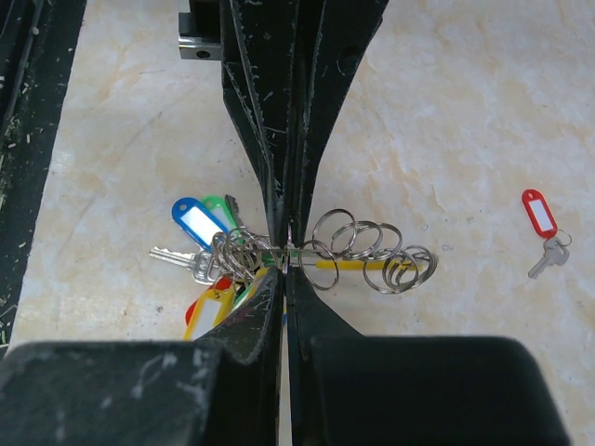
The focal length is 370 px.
Judging by the image, how wide do you think the blue tag is? Measure in centimeters.
2.1 cm

What's the as-the-crow-flies distance from the blue tag @ (x=199, y=223) to the red-tagged key @ (x=537, y=209)?
A) 30.3 cm
B) 51.9 cm
A) 30.3 cm

